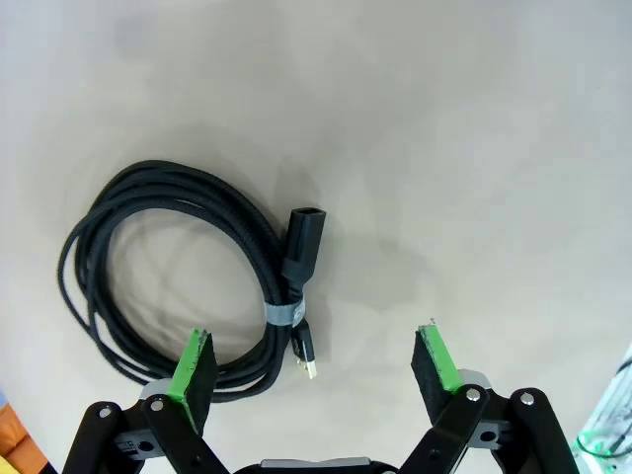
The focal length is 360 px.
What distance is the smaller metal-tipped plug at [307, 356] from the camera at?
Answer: 7.1 inches
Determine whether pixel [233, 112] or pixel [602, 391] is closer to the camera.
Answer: pixel [233, 112]
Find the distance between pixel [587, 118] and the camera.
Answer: 5.1 inches
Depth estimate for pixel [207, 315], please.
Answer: 7.4 inches
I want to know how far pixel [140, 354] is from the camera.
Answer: 7.7 inches
